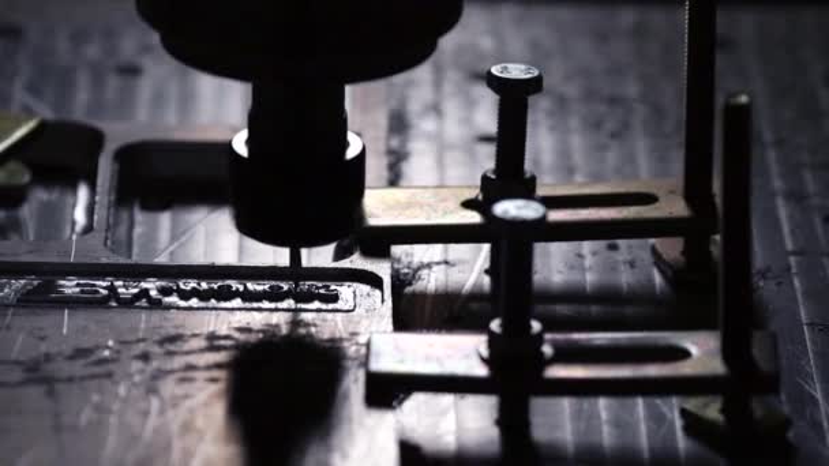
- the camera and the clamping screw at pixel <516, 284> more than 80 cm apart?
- No
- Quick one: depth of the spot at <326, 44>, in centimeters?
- 36.5 cm
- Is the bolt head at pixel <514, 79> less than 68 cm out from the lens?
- Yes
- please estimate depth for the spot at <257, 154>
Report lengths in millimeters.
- 386 mm
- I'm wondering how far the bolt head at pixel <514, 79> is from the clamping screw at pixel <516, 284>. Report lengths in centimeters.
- 5.1 cm
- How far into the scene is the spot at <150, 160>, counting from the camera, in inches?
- 18.4 in
